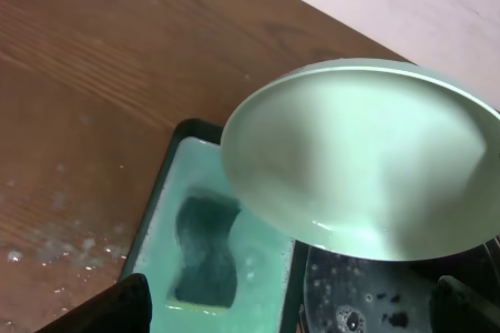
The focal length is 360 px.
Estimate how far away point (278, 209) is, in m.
0.28
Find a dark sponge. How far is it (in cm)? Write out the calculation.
Pixel: (207, 250)
Endpoints: (204, 306), (209, 197)
Size in the image = √((209 - 204)² + (306 - 197)²) = 109 px
Real size ≈ 12.3 cm
Depth = focal length × real size / size in the image = 360 × 12.3 / 109 = 40.6 cm
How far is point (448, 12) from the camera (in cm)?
57.6
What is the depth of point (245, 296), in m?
0.41
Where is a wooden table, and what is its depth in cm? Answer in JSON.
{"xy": [34, 244], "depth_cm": 35.8}
